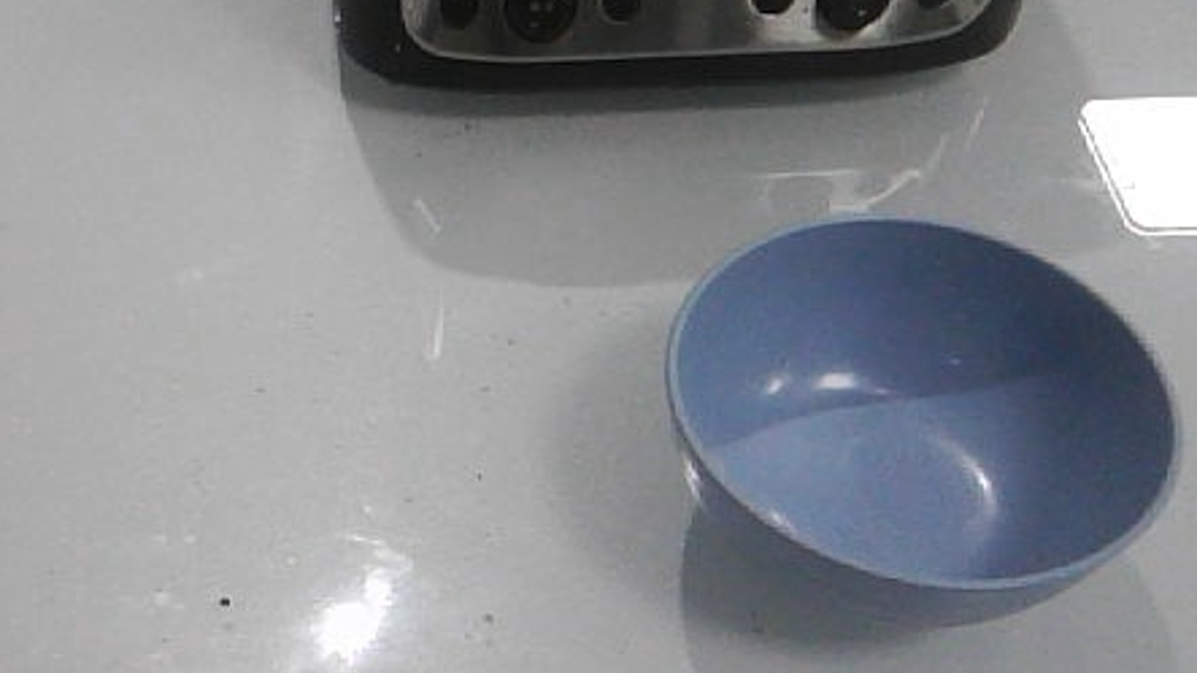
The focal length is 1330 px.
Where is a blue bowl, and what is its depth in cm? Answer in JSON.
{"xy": [917, 412], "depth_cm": 42.1}
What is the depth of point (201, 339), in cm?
45.5
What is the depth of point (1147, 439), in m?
0.359
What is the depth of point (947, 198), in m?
0.487
